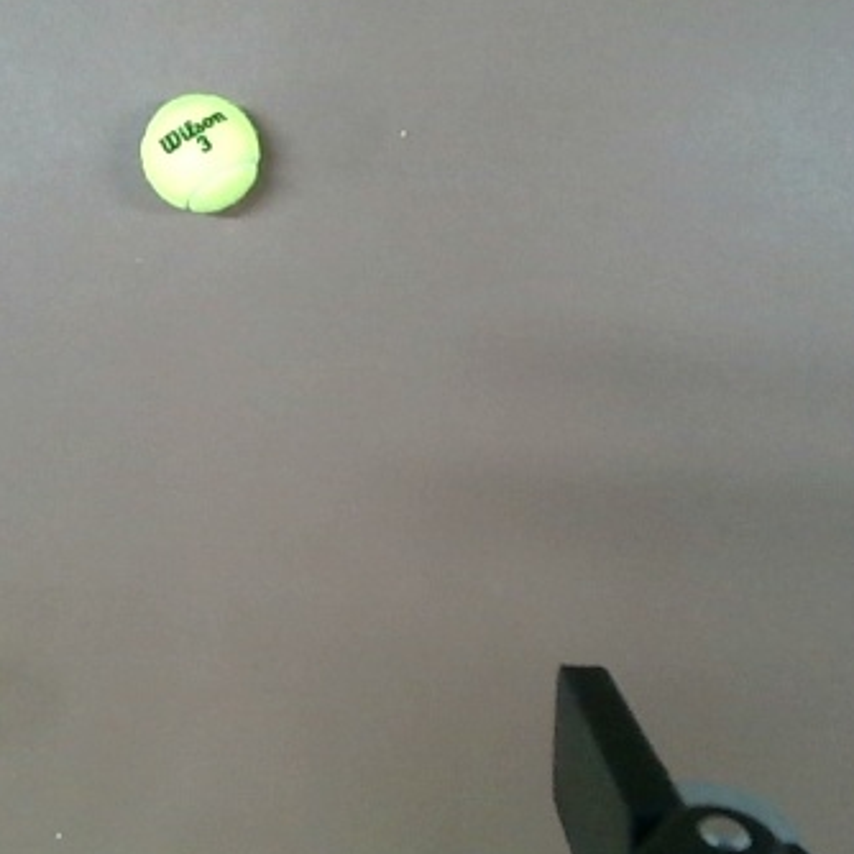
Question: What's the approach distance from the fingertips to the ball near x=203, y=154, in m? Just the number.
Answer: 0.402

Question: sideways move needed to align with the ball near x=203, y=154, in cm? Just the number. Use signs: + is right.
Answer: -6.0

